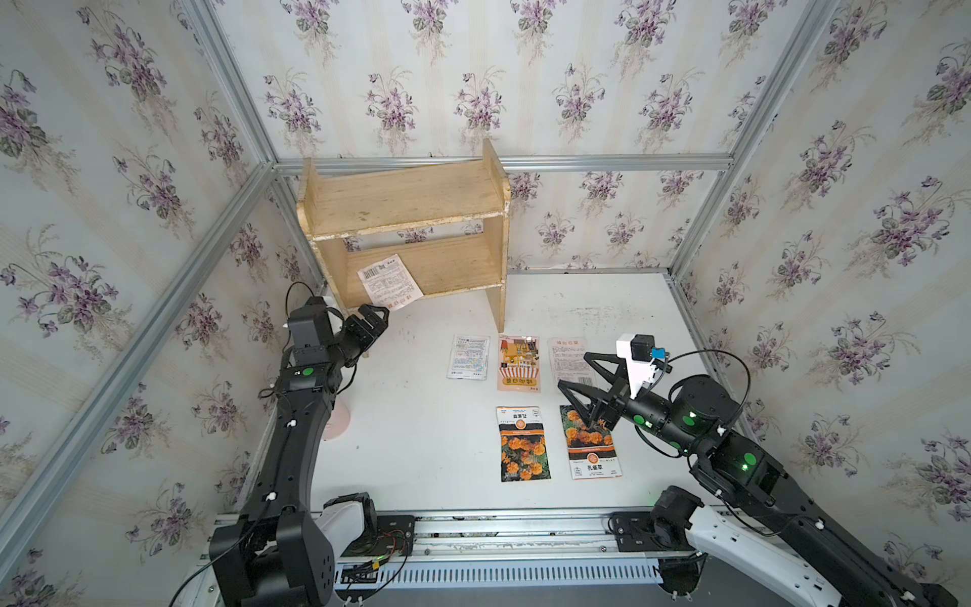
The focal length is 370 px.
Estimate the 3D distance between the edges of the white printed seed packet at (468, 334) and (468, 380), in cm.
13.5
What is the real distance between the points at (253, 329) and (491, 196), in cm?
66.8
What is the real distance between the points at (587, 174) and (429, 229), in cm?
49.4
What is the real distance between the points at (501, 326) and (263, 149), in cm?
75.0
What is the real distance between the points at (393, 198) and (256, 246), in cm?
41.7
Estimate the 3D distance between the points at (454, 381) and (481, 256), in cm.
33.9
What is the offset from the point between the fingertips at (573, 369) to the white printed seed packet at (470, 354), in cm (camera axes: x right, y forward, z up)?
-19.4, 39.7, -2.7
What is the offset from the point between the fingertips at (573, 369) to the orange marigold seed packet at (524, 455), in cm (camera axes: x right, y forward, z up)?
-6.1, 22.2, -23.5
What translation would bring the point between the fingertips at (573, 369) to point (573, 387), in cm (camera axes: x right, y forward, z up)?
-1.3, -5.5, -1.9
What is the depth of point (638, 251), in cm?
123.7
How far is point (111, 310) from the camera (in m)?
0.569
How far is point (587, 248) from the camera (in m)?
1.215
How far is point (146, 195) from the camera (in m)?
0.629
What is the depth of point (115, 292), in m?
0.574
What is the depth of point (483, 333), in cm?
107.4
